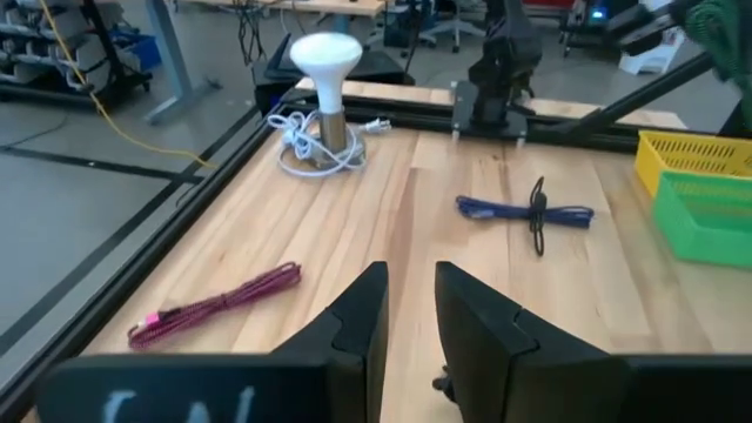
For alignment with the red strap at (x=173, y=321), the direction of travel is left.
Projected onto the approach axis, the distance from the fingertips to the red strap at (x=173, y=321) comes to 19.9 centimetres.
